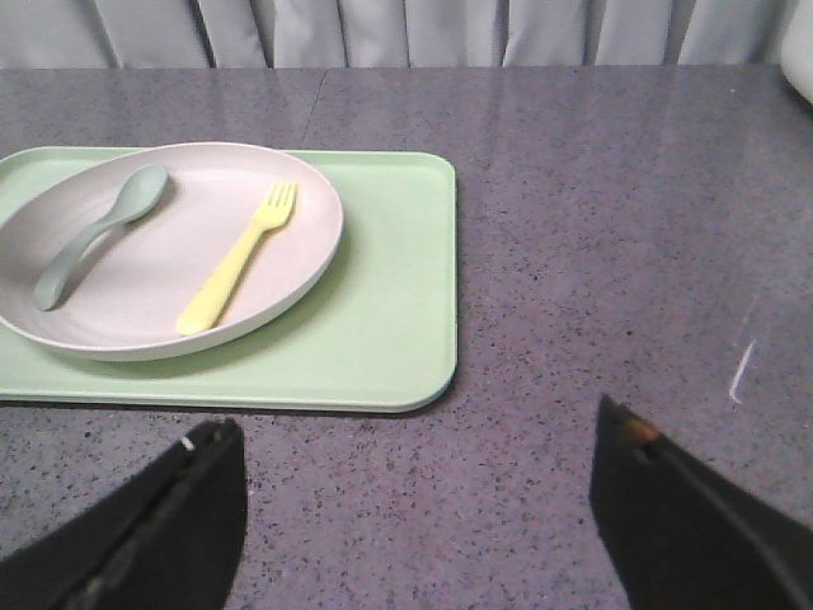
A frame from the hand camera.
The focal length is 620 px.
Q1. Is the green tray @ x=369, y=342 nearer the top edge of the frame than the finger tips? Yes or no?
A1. yes

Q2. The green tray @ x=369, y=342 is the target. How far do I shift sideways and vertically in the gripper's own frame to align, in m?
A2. 0.025 metres to the left, 0.088 metres down

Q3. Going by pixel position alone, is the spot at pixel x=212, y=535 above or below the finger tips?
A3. below

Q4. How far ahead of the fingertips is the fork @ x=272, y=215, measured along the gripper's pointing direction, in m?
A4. 0.363 metres

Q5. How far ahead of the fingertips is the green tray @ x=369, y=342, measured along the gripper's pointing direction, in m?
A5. 0.237 metres

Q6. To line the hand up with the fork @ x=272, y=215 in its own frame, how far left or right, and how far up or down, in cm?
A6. 10.4 centimetres to the left, 4.2 centimetres down

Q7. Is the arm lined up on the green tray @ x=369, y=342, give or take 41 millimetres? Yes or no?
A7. no

